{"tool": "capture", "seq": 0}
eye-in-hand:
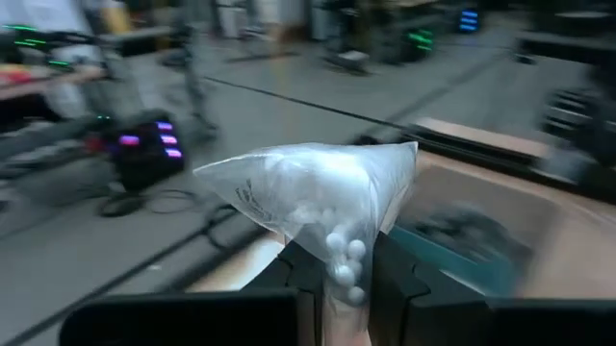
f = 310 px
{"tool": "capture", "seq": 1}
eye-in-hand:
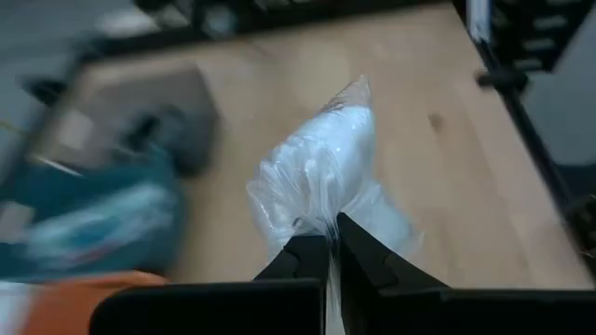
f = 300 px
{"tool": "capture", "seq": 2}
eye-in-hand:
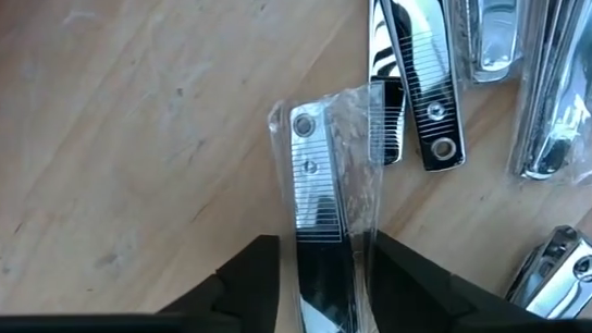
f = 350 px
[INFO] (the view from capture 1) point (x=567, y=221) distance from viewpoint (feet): 1
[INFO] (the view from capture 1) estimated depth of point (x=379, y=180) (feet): 1
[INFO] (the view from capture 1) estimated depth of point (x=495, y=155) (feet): 1
